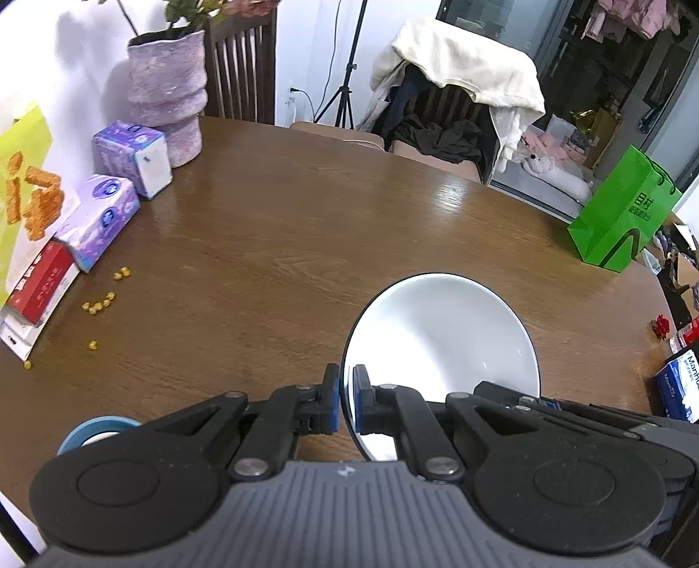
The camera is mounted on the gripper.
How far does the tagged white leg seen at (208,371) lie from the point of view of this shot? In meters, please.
Not found.
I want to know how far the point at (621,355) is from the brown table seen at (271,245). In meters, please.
0.667
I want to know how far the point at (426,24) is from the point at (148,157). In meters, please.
1.097
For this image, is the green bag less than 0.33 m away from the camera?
No.
